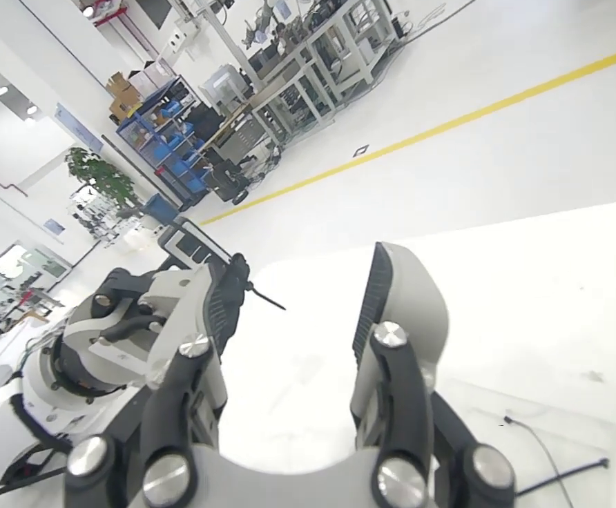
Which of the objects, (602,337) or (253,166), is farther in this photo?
(253,166)

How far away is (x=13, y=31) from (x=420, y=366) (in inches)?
220.72

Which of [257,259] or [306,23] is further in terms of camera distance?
[306,23]

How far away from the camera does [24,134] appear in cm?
526.9

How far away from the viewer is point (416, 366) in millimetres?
79

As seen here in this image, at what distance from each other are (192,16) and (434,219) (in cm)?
387.9

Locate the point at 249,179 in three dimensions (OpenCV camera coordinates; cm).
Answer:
(-77.1, -94.5, 395.4)

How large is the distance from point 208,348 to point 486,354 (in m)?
0.280

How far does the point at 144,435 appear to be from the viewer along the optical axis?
6.3 centimetres

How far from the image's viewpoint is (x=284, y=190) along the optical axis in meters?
3.071

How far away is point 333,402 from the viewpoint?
333 millimetres

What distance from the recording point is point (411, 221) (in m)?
1.621

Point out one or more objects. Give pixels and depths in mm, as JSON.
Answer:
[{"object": "white table", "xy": [543, 254], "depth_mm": 327}]

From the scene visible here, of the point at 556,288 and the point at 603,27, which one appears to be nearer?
the point at 556,288

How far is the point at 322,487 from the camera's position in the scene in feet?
0.186

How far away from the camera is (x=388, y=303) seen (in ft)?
0.304

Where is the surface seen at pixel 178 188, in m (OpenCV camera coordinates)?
(-2.141, -1.058, 4.920)

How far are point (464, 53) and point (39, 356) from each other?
3332 mm
